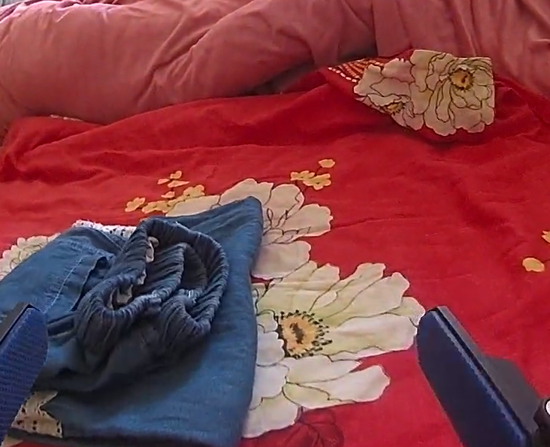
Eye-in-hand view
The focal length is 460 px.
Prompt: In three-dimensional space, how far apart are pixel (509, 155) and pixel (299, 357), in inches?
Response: Going straight from pixel (509, 155) to pixel (299, 357) covers 11.6 inches.

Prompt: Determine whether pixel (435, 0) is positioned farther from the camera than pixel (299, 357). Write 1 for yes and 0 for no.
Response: 1

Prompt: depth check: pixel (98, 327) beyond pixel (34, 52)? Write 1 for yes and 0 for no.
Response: 0

